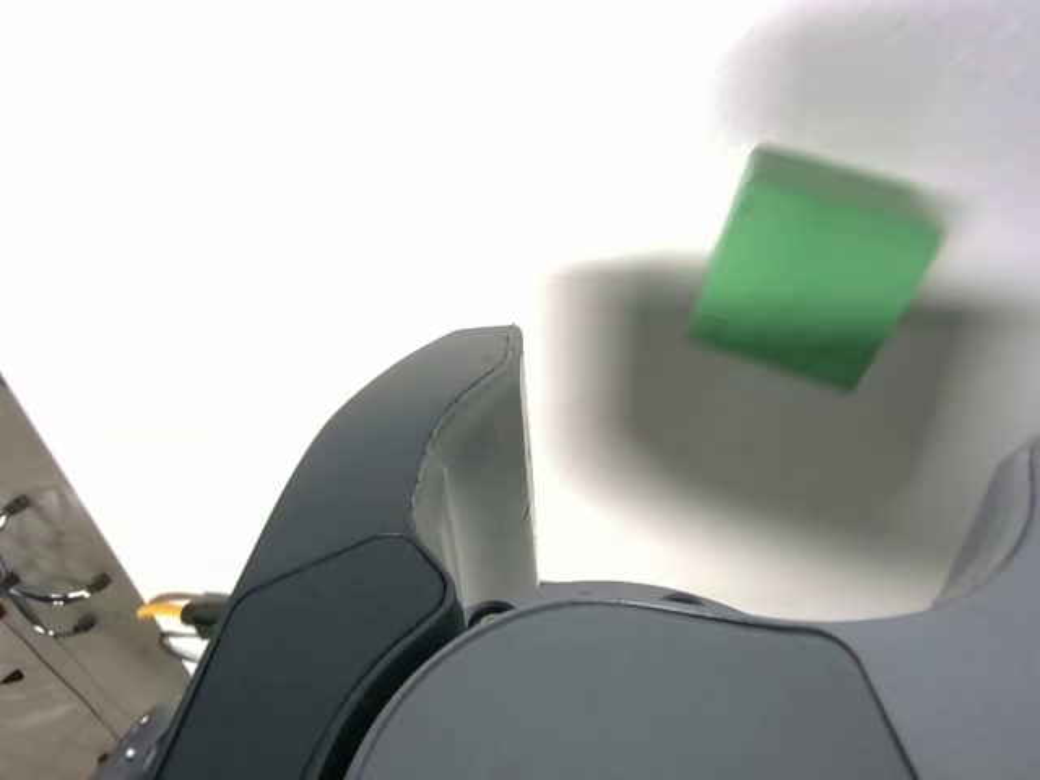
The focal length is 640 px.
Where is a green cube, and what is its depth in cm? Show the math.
Position in the image: (824, 251)
Endpoints: (722, 234), (909, 301)
Span in the image = √((909 - 722)² + (301 - 234)²) = 199 px
Physical span ≈ 4.1 cm
Distance = focal length · physical span / span in the image = 640 · 4.1 / 199 = 13.2 cm
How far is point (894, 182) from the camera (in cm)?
15.5
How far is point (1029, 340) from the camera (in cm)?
16.2
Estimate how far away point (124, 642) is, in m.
2.094
